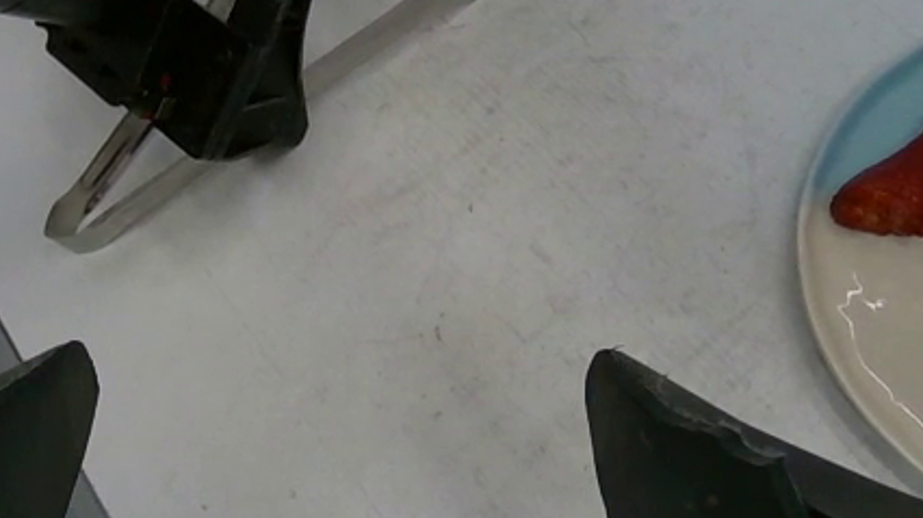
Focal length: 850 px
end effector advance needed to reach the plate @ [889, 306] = 0.106 metres.
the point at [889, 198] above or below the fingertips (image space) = Above.
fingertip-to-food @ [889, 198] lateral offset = 0.189 metres to the right.
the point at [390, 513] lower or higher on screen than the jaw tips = Lower.
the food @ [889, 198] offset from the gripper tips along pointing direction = 0.130 metres.
